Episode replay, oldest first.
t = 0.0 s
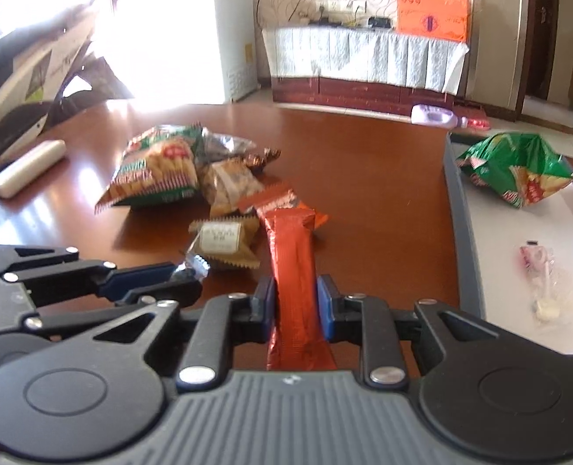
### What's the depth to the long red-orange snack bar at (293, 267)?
135 millimeters

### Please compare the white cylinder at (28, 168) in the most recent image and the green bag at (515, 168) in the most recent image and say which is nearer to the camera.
The green bag

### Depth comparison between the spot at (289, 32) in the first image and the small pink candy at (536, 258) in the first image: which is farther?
The spot at (289, 32) in the first image

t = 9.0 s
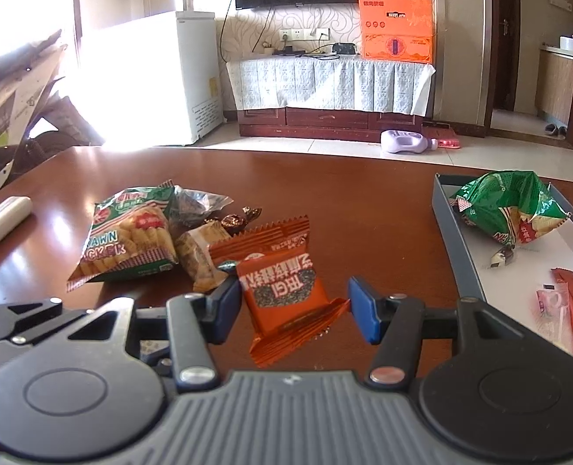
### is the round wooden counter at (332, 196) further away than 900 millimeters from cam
No

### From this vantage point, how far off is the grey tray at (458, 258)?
256 millimeters

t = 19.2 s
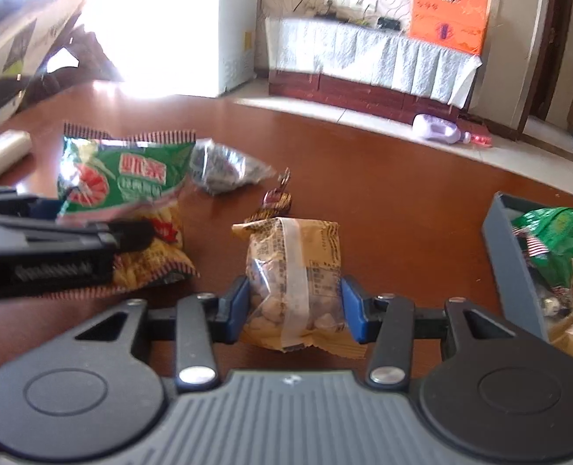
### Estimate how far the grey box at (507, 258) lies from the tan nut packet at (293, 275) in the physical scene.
190 millimeters

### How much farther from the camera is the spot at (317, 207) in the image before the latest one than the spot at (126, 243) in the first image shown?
99 millimeters

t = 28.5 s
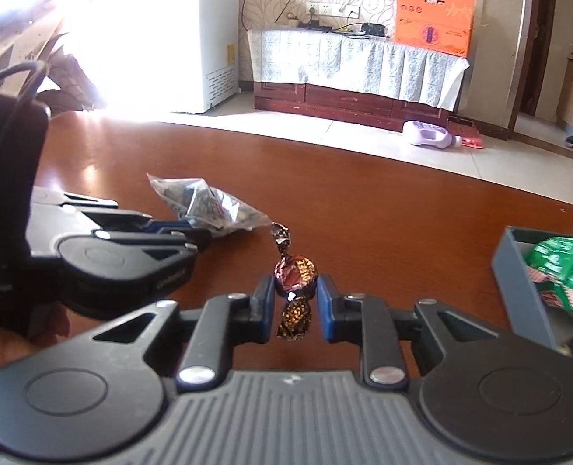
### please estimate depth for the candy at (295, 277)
136 millimeters

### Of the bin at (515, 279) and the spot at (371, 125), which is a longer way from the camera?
The spot at (371, 125)

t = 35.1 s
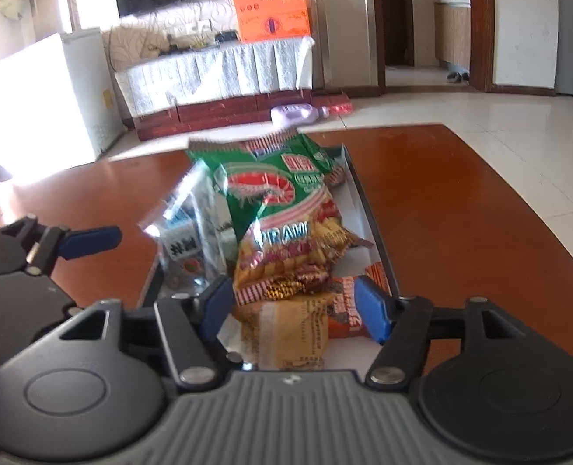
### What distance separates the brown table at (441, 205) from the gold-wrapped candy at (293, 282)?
210 millimeters

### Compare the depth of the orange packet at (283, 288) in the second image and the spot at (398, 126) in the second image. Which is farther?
The spot at (398, 126) in the second image

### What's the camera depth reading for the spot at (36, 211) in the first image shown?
352 millimeters

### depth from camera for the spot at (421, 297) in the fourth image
233 millimeters

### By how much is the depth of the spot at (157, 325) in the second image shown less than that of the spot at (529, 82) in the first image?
2463 millimeters

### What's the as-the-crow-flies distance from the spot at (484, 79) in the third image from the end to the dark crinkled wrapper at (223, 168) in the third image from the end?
2197 millimeters

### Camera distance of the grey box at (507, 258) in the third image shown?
215 millimeters

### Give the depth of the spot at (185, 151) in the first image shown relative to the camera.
323 millimeters

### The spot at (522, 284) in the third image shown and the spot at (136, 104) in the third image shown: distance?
592 millimeters

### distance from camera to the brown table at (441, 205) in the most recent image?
330 millimeters

